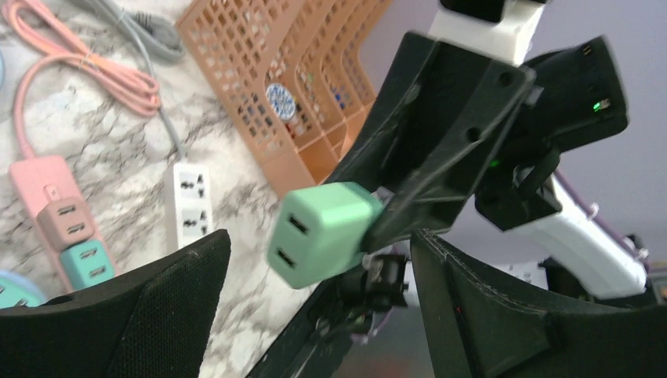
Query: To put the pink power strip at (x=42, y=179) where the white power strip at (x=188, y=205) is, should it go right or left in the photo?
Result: Right.
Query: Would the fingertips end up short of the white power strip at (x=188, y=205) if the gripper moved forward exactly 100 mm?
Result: Yes.
